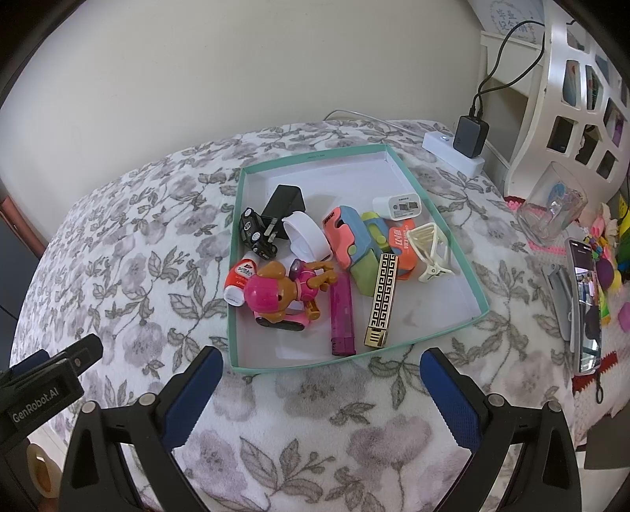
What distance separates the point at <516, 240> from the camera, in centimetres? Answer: 24.8 centimetres
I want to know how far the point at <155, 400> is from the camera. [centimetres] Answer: 6.1 centimetres
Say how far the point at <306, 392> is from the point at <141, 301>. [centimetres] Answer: 24.5 centimetres
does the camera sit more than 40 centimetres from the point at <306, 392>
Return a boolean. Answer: false
